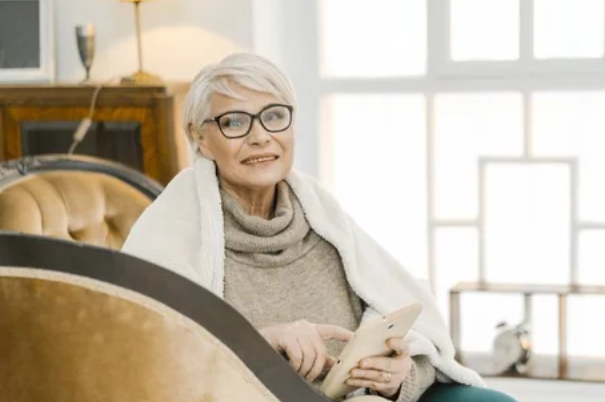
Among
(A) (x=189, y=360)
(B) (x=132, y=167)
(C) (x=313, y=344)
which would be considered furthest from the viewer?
(B) (x=132, y=167)

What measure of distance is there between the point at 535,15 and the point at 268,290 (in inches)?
68.0

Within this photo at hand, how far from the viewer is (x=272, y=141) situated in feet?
6.59

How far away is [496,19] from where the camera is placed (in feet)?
11.1

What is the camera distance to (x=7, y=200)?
2.44 meters

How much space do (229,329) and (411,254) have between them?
2.08 metres

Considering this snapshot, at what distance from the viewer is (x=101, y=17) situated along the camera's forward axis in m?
3.41

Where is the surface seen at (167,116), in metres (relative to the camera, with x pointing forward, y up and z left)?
(3.05, 0.23, 0.37)

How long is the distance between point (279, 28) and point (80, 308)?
2167mm

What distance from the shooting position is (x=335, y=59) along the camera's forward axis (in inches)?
139

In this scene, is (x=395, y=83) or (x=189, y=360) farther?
(x=395, y=83)

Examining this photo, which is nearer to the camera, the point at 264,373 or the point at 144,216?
the point at 264,373

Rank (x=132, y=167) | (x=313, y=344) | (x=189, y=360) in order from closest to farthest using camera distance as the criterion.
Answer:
1. (x=189, y=360)
2. (x=313, y=344)
3. (x=132, y=167)

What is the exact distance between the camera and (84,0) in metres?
3.42

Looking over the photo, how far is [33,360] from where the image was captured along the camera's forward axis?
1.49 metres

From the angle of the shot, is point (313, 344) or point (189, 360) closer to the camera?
point (189, 360)

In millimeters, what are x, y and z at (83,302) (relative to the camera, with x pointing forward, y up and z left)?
(1446, -133, 286)

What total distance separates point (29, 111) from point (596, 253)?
1729 millimetres

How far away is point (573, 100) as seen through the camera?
334 cm

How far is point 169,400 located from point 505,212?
210 cm

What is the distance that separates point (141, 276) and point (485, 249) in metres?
2.13

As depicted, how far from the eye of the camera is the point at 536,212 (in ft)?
11.1

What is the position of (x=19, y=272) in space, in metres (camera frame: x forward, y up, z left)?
(1.45, -0.09, 0.37)
